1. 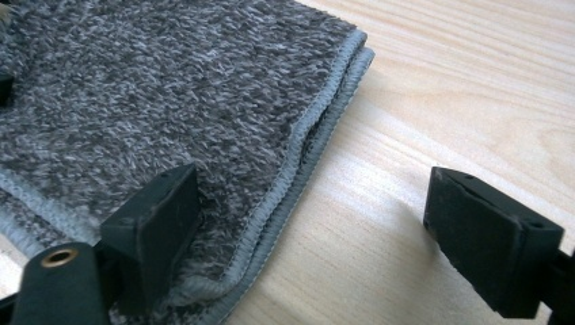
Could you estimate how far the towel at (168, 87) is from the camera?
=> About 0.099 m
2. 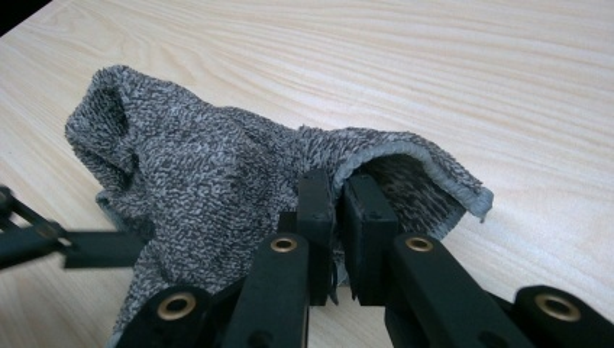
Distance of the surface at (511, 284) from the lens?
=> About 0.136 m
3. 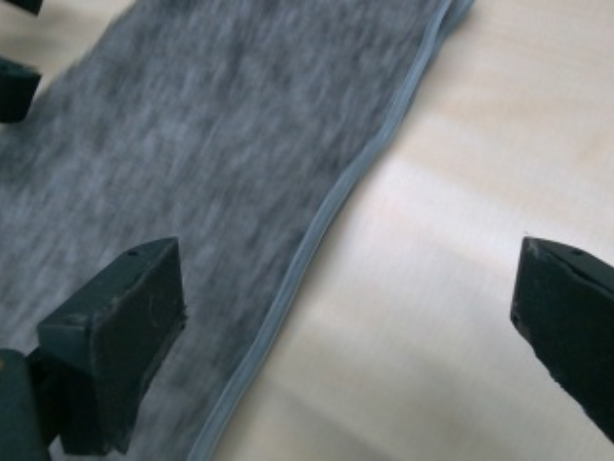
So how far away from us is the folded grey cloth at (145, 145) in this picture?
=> About 0.168 m
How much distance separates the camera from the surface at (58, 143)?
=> About 0.172 m
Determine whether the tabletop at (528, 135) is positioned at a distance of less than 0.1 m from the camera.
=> Nope
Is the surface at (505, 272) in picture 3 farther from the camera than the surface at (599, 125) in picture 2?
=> Nope
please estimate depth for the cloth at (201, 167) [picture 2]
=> About 0.109 m
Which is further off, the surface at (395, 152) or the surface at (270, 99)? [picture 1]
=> The surface at (395, 152)
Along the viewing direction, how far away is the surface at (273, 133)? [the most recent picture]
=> About 0.166 m
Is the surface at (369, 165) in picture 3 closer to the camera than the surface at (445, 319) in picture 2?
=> Nope
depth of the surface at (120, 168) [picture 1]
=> About 0.092 m
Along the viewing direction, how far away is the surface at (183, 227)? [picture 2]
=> About 0.104 m
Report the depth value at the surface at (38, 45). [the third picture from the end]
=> About 0.115 m
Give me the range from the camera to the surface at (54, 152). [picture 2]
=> About 0.242 m
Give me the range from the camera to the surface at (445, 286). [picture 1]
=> About 0.095 m
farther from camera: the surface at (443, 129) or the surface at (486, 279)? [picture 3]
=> The surface at (443, 129)
